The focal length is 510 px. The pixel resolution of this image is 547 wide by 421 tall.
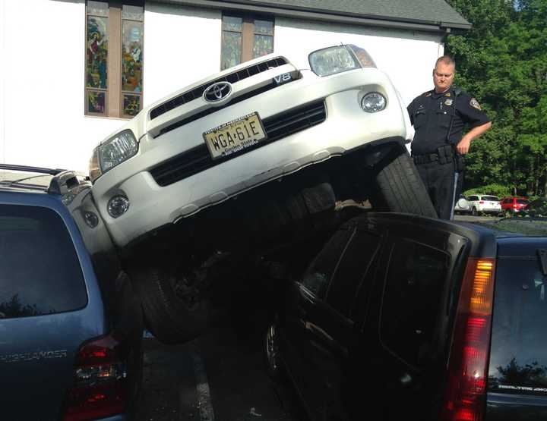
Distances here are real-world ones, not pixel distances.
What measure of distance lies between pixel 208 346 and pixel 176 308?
144 centimetres

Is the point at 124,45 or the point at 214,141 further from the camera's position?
the point at 124,45

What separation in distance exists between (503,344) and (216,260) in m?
2.55

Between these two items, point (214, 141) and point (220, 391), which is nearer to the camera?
point (214, 141)

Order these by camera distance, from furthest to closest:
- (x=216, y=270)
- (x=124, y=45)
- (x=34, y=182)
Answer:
(x=124, y=45), (x=216, y=270), (x=34, y=182)

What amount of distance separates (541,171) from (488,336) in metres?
37.2

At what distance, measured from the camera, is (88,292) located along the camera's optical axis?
6.88 feet

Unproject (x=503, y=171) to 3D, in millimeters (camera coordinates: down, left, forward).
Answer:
(-2702, -16029, 35594)

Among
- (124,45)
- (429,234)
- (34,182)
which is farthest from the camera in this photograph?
(124,45)

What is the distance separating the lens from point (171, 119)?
3570mm

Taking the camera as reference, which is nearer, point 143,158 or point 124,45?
point 143,158

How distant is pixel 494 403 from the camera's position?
1.68 m

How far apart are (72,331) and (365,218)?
1731 mm

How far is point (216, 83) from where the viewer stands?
145 inches

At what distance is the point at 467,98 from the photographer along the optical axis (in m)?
4.69

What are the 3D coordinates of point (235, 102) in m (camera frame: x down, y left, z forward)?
(-0.76, 0.27, 3.59)

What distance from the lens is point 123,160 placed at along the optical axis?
144 inches

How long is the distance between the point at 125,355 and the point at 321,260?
1.57 meters

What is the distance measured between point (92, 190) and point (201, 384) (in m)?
1.79

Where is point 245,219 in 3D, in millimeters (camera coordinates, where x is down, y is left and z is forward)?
(68, 206, 3785)

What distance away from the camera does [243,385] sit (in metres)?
4.23

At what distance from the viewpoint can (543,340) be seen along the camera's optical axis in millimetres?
1741

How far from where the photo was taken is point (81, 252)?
7.04 feet
